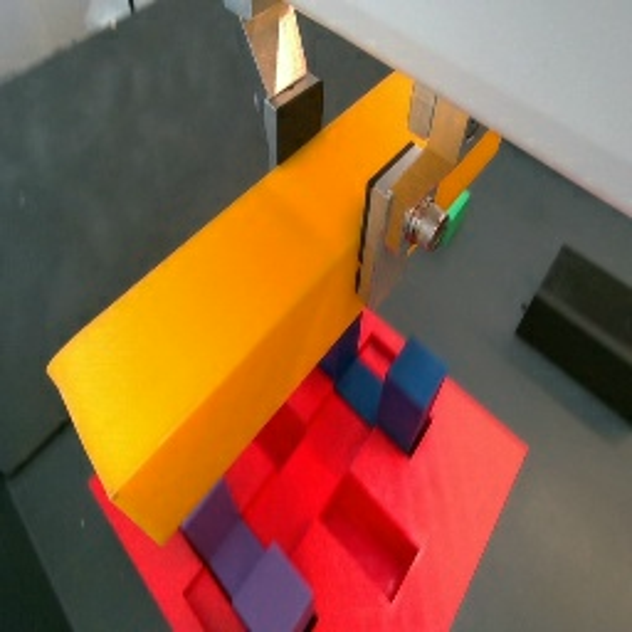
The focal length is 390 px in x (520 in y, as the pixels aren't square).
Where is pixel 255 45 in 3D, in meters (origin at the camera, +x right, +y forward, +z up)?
(-0.018, 0.130, 0.069)

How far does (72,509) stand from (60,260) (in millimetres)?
164

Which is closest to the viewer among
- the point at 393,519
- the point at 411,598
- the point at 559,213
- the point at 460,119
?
the point at 460,119

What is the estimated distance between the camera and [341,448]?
0.973ft

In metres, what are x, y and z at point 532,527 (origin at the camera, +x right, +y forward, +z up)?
(0.181, 0.310, -0.127)

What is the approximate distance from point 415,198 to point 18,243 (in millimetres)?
352

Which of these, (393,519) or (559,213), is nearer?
(393,519)

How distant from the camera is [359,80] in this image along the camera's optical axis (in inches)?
20.97

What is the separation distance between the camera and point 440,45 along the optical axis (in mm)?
62

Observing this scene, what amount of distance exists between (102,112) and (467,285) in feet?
1.291

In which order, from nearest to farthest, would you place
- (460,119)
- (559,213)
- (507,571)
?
(460,119) → (507,571) → (559,213)

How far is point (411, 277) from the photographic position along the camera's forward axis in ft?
1.414

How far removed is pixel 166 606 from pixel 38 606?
0.101m

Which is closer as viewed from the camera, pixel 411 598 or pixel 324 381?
pixel 411 598

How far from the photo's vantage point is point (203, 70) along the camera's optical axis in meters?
0.413

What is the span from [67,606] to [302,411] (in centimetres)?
20.8

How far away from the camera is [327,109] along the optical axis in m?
0.503

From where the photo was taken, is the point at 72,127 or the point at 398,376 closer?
the point at 398,376

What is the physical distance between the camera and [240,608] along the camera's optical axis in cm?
19.4

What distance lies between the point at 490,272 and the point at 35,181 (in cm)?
45.6

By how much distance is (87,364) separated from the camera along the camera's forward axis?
11.3 centimetres

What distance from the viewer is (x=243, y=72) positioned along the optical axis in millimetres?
437

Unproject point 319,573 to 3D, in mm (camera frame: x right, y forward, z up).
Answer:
(7, 249, -124)
